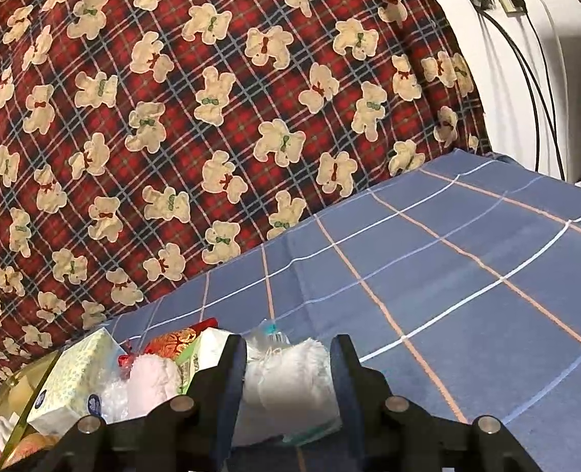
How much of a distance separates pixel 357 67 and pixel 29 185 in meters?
0.527

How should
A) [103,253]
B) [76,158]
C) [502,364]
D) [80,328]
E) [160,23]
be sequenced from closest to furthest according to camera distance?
[502,364] < [160,23] < [76,158] < [103,253] < [80,328]

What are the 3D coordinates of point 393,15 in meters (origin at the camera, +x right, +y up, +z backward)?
(0.157, 0.343, -0.379)

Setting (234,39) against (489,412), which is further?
(234,39)

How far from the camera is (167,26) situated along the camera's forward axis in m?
0.347

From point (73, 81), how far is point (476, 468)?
533 millimetres

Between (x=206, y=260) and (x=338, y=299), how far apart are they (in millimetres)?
273

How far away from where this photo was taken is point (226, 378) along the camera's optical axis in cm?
8.5

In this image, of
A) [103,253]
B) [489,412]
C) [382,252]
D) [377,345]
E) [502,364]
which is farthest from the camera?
[103,253]

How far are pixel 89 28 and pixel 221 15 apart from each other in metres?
0.195

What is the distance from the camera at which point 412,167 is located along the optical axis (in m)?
0.475

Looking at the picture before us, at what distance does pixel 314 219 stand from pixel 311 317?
0.215 m

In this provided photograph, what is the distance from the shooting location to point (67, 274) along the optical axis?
1.390 feet

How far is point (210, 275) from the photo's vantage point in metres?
0.449

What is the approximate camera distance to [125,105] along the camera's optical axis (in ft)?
1.214

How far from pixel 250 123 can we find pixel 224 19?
166 millimetres

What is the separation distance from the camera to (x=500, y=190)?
294 mm

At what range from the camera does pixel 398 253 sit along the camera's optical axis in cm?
29.3

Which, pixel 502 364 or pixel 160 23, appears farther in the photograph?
pixel 160 23

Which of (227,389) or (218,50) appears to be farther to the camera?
(218,50)

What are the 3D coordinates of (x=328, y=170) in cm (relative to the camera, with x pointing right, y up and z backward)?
(5.7, 9.8, -45.7)

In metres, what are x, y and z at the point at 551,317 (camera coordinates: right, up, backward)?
(0.167, -0.047, -0.144)

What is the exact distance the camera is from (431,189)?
0.381m
